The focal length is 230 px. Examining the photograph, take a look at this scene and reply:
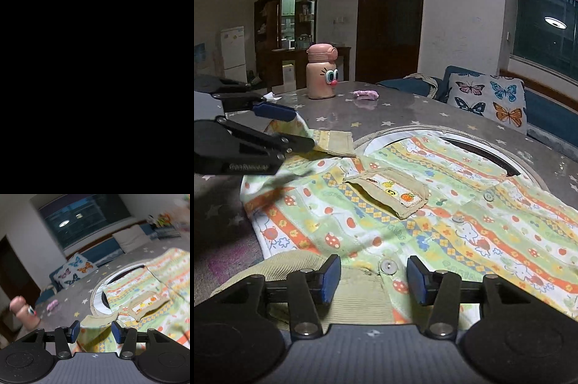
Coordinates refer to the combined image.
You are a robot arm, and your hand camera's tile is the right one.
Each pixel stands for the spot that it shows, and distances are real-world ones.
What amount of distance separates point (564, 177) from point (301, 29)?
3906 millimetres

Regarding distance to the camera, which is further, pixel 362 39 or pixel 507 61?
pixel 362 39

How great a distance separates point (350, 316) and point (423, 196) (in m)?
0.16

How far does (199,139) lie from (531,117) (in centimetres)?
190.3

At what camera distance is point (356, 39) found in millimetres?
2309

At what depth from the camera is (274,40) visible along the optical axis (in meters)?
3.39

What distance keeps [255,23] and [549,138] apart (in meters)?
5.27

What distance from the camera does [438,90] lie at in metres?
1.76

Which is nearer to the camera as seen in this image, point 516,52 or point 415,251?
point 415,251

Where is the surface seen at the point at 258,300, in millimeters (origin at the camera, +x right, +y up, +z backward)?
(-43, -36, -63)

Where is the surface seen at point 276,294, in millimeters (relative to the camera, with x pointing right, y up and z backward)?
(-45, -42, -81)

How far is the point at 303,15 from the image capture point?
104.56 inches

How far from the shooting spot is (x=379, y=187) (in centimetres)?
24.9

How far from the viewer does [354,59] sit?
2489 millimetres

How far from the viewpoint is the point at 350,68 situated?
101.48 inches

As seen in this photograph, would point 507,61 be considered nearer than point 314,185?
No

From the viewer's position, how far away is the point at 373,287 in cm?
13.9
